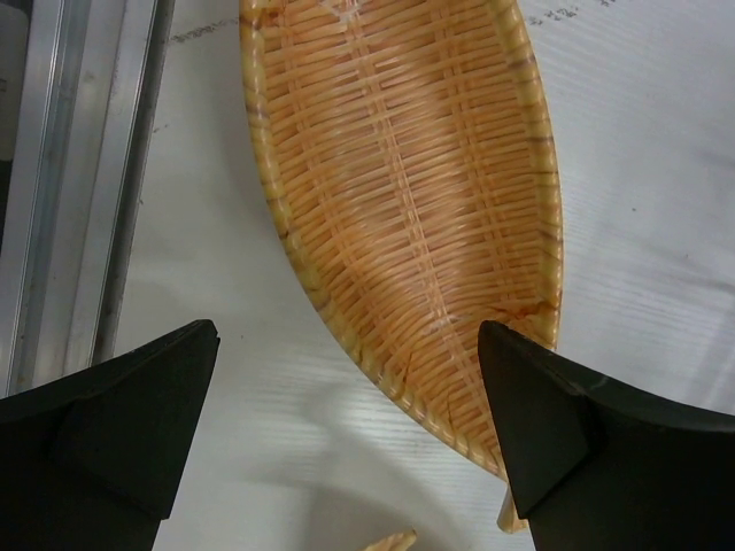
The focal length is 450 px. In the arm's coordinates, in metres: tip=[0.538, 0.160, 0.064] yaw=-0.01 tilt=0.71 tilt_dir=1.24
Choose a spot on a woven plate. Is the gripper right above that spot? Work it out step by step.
Woven plate: at (399, 117)
Where the gripper would land: (343, 317)
Offset right in the picture ≈ 0.027 m
Offset up in the picture ≈ 0.072 m
Picture right, in the arm's axes = (cos(yaw), sin(yaw)) = (cos(-0.01), sin(-0.01)) = (1.000, -0.010)
Picture up, in the arm's axes = (-sin(yaw), cos(yaw)) = (0.010, 1.000)
Move = offset right × picture right + offset up × picture up = 0.027 × (1.000, -0.010) + 0.072 × (0.010, 1.000) = (0.028, 0.072) m
New position = tip + move = (0.538, 0.160) + (0.028, 0.072) = (0.566, 0.232) m
Distance to move = √(0.028² + 0.072²) = 0.077 m
Lined up (within 0.02 m)? 0.077 ≥ 0.02, so no
